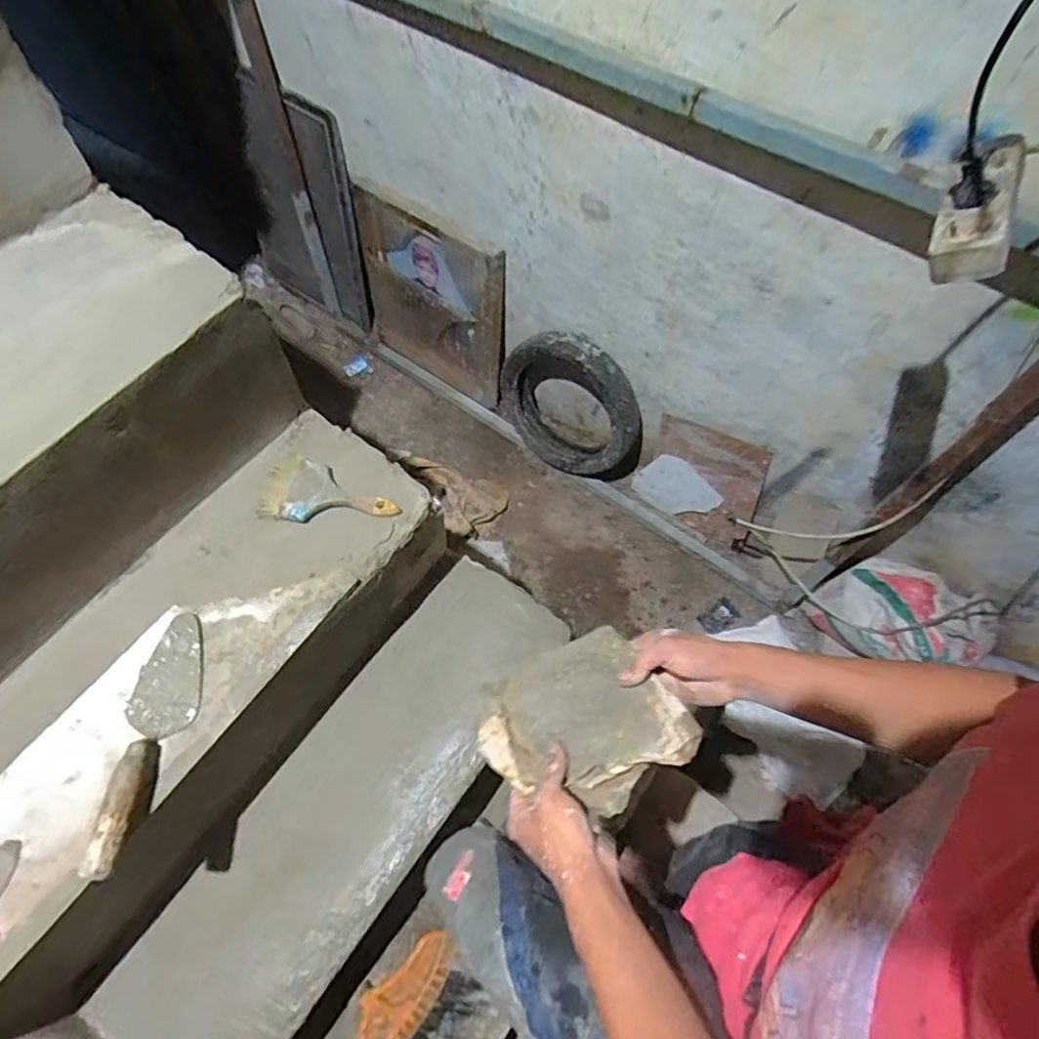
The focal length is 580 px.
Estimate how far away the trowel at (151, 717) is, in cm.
72.8
